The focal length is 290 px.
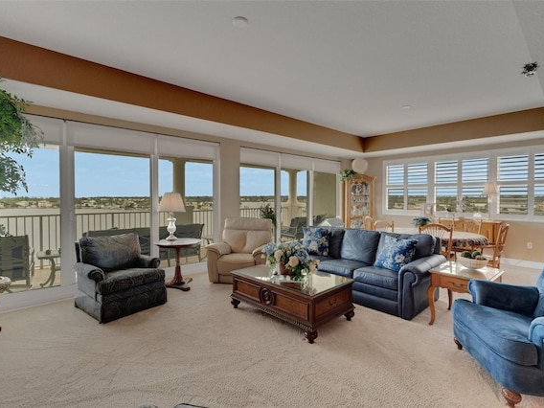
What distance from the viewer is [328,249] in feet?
14.4

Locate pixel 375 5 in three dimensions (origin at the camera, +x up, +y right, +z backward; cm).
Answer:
(149, 78, -219)

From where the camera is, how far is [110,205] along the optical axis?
4.40m

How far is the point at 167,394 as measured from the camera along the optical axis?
1.99 metres

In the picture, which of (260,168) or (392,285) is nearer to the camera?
(392,285)

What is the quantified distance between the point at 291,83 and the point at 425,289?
9.88 feet

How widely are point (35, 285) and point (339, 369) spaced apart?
12.8 ft

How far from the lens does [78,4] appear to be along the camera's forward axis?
2210 millimetres

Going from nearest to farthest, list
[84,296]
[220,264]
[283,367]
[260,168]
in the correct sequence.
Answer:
[283,367] < [84,296] < [220,264] < [260,168]

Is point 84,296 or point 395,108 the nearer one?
point 84,296

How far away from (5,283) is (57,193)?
1390 mm

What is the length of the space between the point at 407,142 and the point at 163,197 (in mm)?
5154

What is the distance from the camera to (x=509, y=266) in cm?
557

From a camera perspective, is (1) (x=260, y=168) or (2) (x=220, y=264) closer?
(2) (x=220, y=264)

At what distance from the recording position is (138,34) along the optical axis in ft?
8.63

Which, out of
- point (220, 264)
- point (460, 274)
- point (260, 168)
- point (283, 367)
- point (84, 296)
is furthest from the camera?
point (260, 168)

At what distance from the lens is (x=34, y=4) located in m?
2.23

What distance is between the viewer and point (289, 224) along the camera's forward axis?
6.96m

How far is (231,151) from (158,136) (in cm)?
138

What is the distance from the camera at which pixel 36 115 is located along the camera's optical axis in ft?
11.9

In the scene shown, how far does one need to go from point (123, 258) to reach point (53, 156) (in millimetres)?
1669

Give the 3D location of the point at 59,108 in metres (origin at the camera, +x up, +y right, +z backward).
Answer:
(1.23, -2.74, -3.74)

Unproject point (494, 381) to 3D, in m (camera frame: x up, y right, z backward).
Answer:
(-1.29, 1.62, -2.13)
